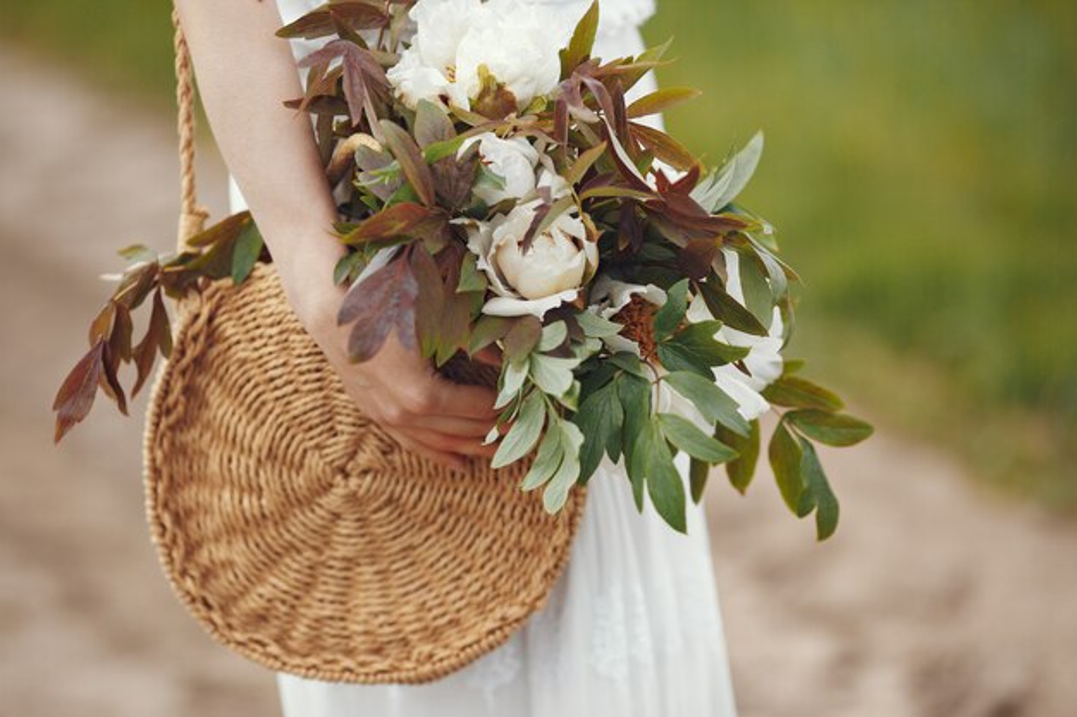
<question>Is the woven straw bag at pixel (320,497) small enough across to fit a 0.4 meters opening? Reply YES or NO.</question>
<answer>YES</answer>
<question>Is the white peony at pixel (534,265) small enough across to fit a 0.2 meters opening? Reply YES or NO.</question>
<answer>YES</answer>
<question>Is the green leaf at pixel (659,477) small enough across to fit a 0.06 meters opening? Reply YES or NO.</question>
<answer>YES</answer>
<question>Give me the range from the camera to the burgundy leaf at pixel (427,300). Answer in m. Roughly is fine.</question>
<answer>1.6 meters</answer>
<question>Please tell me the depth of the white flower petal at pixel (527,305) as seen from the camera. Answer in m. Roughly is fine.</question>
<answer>1.6 meters</answer>
